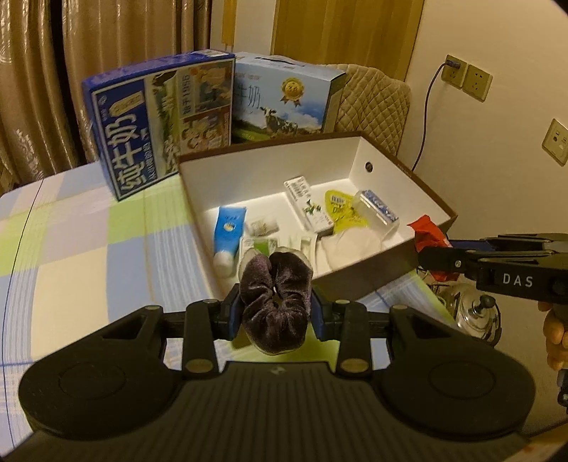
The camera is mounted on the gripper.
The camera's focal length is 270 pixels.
[request] Out of pixel (x=368, y=381) and pixel (x=168, y=132), which one is the farther away?
1. pixel (x=368, y=381)
2. pixel (x=168, y=132)
[reply] 2
[request] Can you tell me which is farther away, pixel (x=436, y=241) or pixel (x=265, y=166)?
1. pixel (x=265, y=166)
2. pixel (x=436, y=241)
[reply] 1
[request] Compare pixel (x=270, y=213) with pixel (x=445, y=42): which one is closer to the camera?
1. pixel (x=270, y=213)
2. pixel (x=445, y=42)
[reply] 1
[request] is pixel (x=117, y=312) further away than 43 centimeters from cam
1. No
2. Yes
[reply] 1
[request] How far is it from pixel (x=117, y=312) over to pixel (x=265, y=166)?
1. 163 centimeters
2. 32 centimeters
3. 55 centimeters
4. 94 centimeters
[reply] 2
[request] How far is pixel (x=368, y=381) to pixel (x=270, y=213)?
1. 40 centimeters
2. 23 centimeters
[reply] 1
[request] How long would a straight line from pixel (x=445, y=42) to pixel (x=168, y=132) be?
1. 82 centimeters
2. 39 centimeters
[reply] 1
